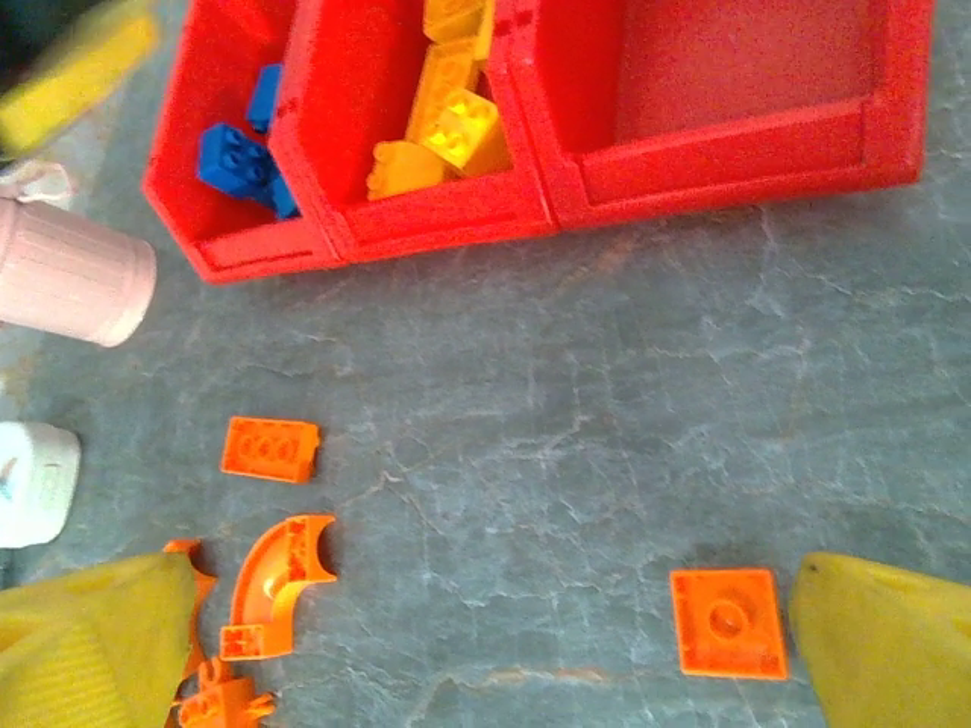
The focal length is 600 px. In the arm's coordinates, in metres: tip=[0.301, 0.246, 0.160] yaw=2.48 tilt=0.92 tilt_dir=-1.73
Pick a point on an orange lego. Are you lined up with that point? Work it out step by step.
Orange lego: at (725, 607)
Going straight down, the gripper lands at: (700, 565)
Error right in the picture ≈ 0.005 m
Error up in the picture ≈ -0.014 m
Picture right, in the arm's axes = (cos(yaw), sin(yaw)) = (cos(2.48), sin(2.48)) = (-0.789, 0.614)
Picture up, in the arm's axes = (-sin(yaw), cos(yaw)) = (-0.614, -0.789)
Move = error right × picture right + error up × picture up = 0.005 × (-0.789, 0.614) + (-0.014) × (-0.614, -0.789) = (0.005, 0.014) m
Goal = tip + move = (0.301, 0.246) + (0.005, 0.014) = (0.306, 0.260) m
Distance to move = √(0.005² + 0.014²) = 0.015 m
Lined up (within 0.02 m)? 0.015 < 0.02, so yes
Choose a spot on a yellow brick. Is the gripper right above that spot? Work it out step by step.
Yellow brick: at (466, 137)
Going straight down, the gripper lands at: (700, 565)
Error right in the picture ≈ -0.073 m
Error up in the picture ≈ 0.178 m
Picture right, in the arm's axes = (cos(yaw), sin(yaw)) = (cos(2.48), sin(2.48)) = (-0.789, 0.614)
Picture up, in the arm's axes = (-sin(yaw), cos(yaw)) = (-0.614, -0.789)
Move = error right × picture right + error up × picture up = -0.073 × (-0.789, 0.614) + 0.178 × (-0.614, -0.789) = (-0.052, -0.185) m
Goal = tip + move = (0.301, 0.246) + (-0.052, -0.185) = (0.249, 0.061) m
Distance to move = √((-0.052)² + (-0.185)²) = 0.192 m
Lined up (within 0.02 m)? 0.192 ≥ 0.02, so no
